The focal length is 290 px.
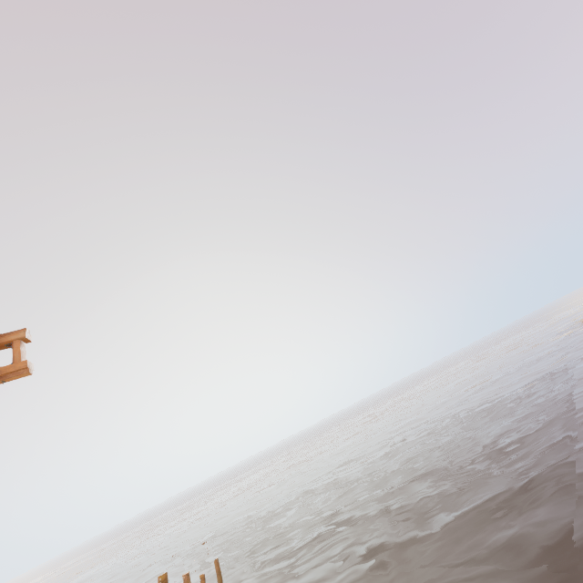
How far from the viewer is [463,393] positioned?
3591 cm

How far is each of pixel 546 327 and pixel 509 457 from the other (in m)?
80.6

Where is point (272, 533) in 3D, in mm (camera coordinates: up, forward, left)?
(-15855, 19109, 1224)

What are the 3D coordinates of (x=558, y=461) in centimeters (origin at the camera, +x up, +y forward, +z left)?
(-606, 1041, -954)

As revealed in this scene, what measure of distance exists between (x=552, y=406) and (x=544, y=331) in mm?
64569

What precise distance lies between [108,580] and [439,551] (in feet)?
138

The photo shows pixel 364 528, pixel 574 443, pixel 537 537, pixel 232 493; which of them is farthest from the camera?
pixel 232 493

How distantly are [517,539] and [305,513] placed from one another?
15640 millimetres

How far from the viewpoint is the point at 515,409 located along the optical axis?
19.0m

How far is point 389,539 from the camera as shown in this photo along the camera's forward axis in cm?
1098

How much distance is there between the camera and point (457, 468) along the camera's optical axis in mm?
14289

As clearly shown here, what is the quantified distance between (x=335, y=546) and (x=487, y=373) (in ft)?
135

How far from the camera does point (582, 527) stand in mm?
7035

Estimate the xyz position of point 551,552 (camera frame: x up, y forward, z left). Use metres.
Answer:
(-6.08, 6.79, -6.06)

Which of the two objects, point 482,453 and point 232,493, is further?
point 232,493

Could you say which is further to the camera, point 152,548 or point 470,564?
point 152,548

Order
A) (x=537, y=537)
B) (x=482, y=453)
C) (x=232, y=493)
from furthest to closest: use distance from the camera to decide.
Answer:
(x=232, y=493)
(x=482, y=453)
(x=537, y=537)

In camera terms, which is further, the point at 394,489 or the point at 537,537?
the point at 394,489

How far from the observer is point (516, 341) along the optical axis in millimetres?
76688

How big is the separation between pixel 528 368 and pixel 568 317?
54215 mm

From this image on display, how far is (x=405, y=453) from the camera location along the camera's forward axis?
22.1 m

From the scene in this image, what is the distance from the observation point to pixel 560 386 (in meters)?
18.9

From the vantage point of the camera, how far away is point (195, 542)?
95.3ft
